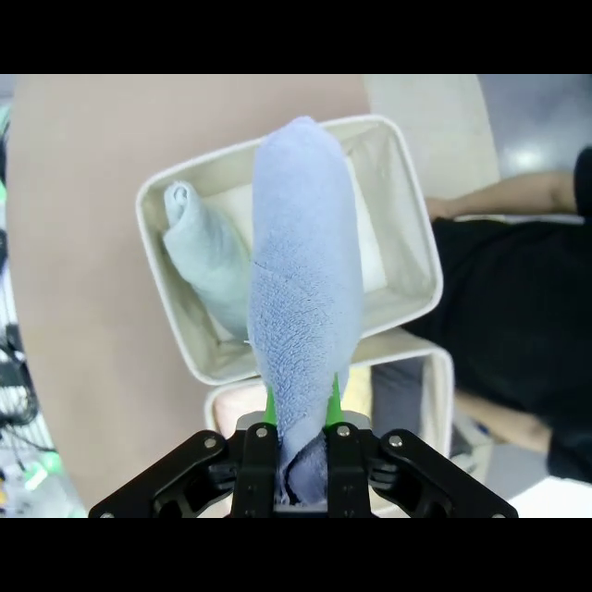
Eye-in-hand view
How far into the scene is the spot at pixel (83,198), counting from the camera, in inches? 15.8 in
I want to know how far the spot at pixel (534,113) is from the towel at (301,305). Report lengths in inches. 87.9 in
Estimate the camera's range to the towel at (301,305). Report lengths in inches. 5.6 in
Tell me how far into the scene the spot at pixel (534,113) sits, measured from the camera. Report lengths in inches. 55.7 in
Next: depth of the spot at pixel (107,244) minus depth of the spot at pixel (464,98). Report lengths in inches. -35.6 in
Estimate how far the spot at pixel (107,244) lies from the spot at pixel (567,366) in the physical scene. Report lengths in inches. 25.1 in
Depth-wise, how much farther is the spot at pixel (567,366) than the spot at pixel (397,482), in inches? 8.9 in
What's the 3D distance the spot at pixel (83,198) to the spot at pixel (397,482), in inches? 19.8 in
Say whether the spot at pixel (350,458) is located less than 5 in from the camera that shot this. Yes
